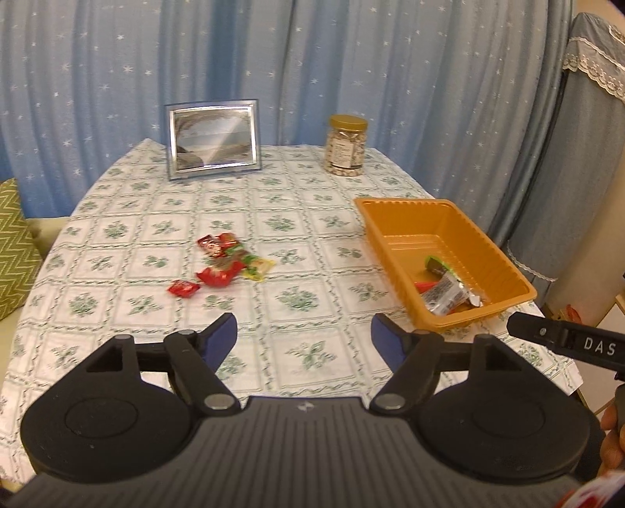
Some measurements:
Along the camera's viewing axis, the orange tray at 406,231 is 0.514 m out.
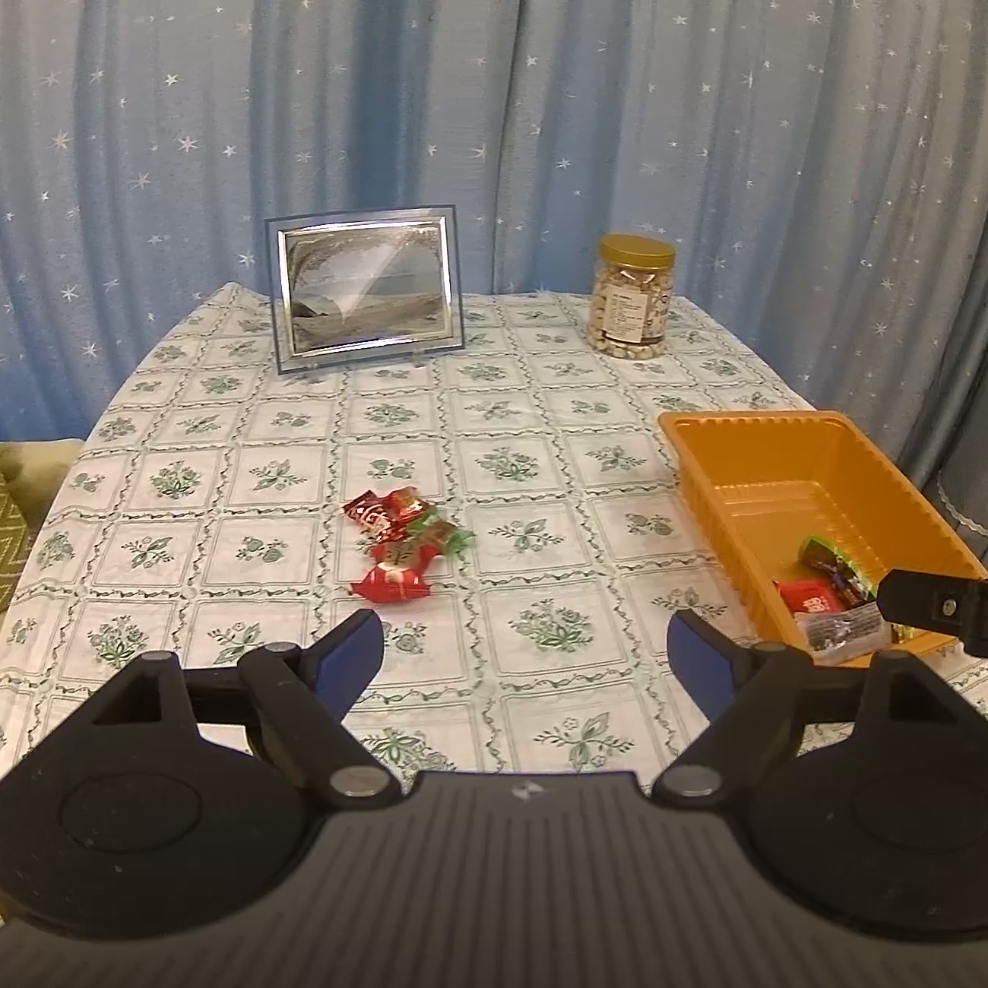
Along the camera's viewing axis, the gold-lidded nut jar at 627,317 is 0.651 m out.
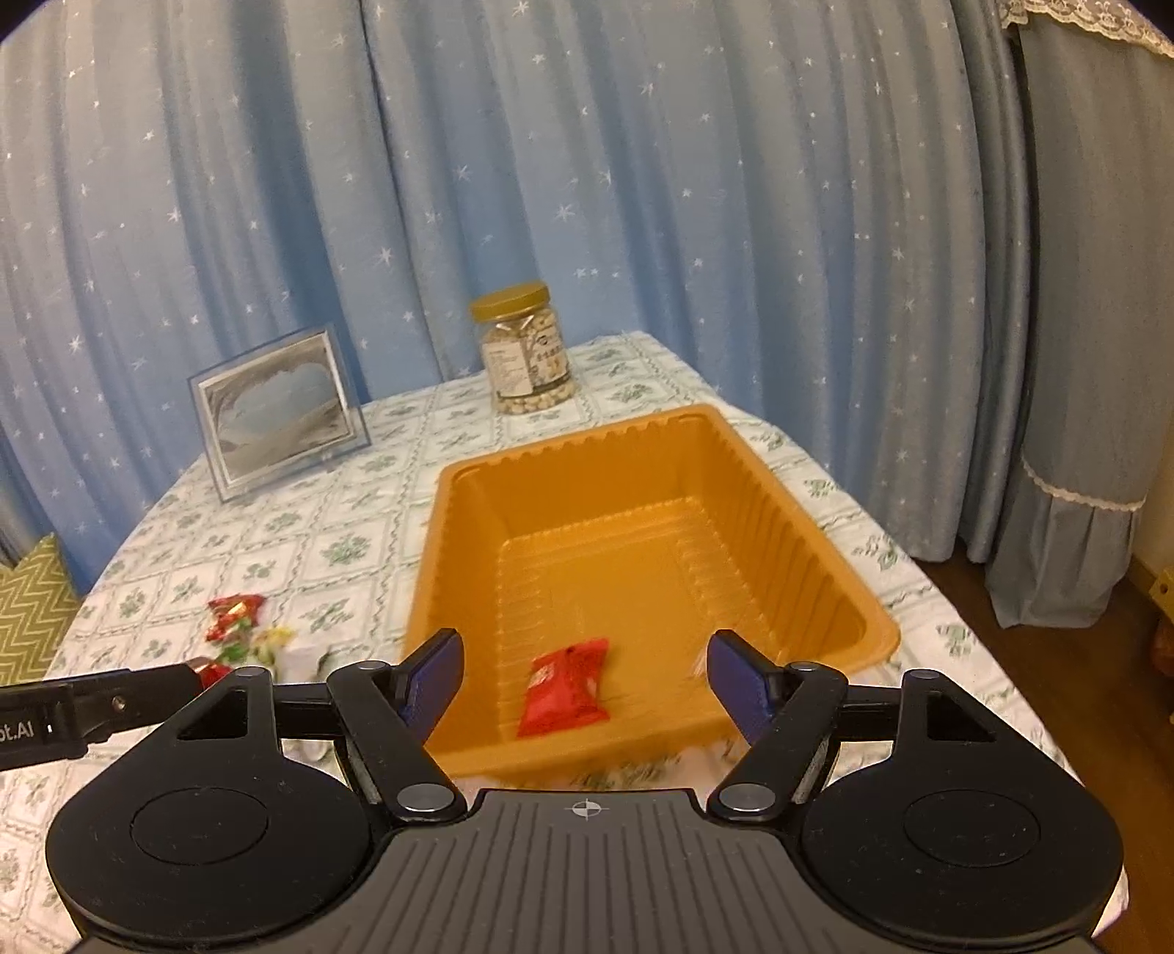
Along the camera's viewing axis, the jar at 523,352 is 0.597 m out.
